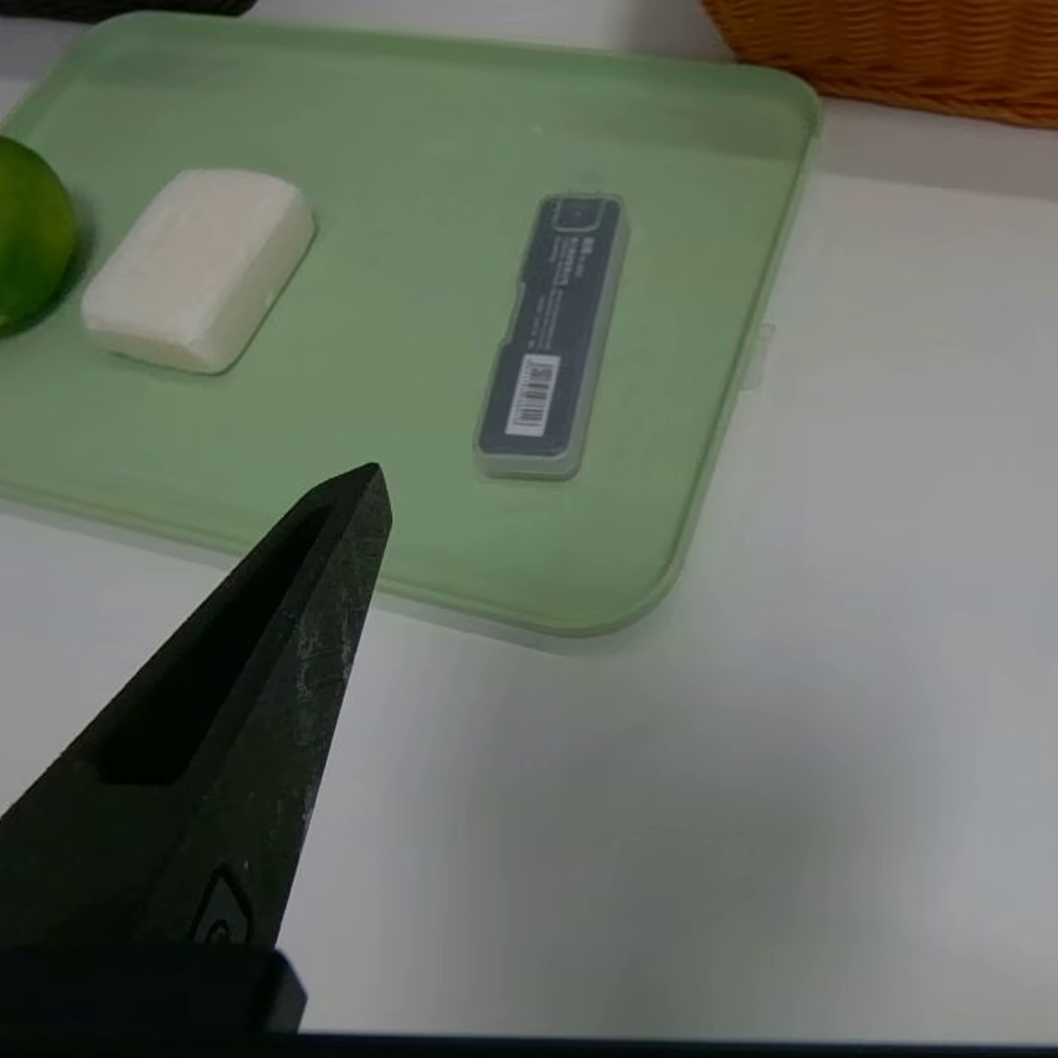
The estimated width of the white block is 6 centimeters.
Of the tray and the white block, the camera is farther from the tray.
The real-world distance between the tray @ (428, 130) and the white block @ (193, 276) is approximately 13 centimeters.
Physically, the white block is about 9 centimeters in length.
